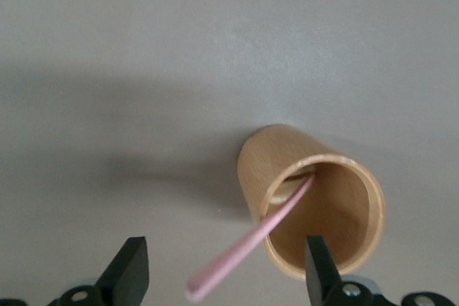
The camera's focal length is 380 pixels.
If the image were cropped to keep only x >= width / 2, would the orange-brown cup be cut out?
No.

If the image were rotated a full 360 degrees, which side would the orange-brown cup be on, left or right?
Right.

